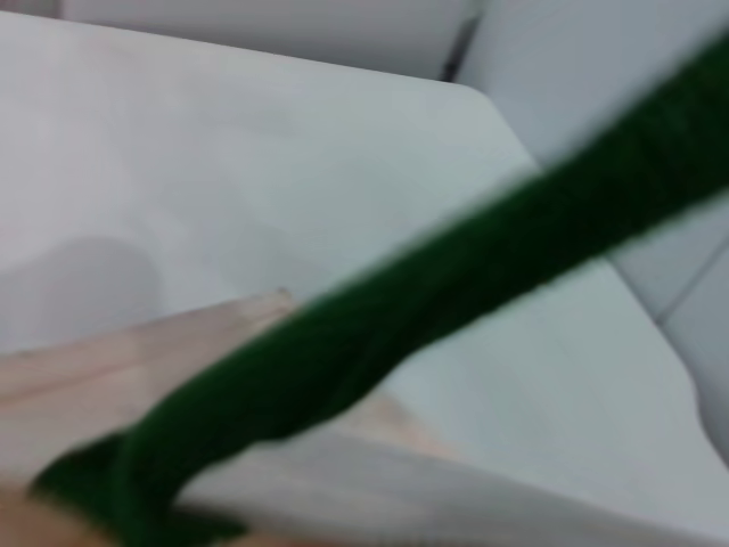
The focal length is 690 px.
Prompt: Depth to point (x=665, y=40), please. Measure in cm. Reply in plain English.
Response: I'd estimate 47.0 cm.

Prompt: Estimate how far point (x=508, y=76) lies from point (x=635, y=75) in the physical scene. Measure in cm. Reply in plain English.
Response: 15.5 cm or so.

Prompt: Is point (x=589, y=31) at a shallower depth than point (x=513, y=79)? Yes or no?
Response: Yes

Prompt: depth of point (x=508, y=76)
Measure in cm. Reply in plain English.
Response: About 63.0 cm from the camera.

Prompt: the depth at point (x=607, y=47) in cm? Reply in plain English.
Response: Looks like 52.0 cm.

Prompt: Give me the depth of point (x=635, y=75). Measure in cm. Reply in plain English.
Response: 49.4 cm.

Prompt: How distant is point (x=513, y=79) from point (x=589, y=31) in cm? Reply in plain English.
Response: About 9.6 cm apart.

